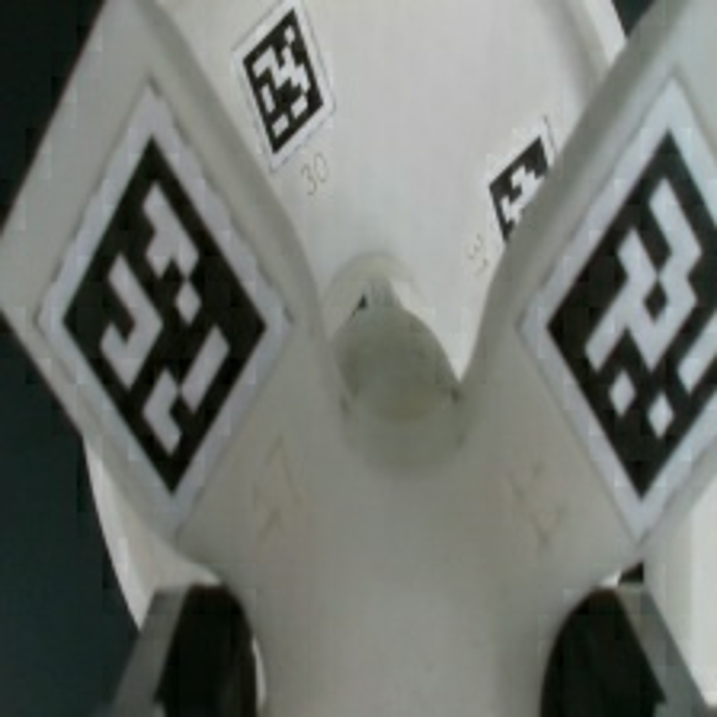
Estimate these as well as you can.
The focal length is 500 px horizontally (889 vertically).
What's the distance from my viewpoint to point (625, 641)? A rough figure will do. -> 0.07 m
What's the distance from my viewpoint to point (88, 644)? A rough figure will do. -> 0.20 m
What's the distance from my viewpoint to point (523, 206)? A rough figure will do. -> 0.18 m
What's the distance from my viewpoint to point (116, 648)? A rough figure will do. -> 0.20 m
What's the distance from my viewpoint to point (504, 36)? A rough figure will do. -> 0.17 m
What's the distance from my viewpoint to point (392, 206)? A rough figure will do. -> 0.18 m
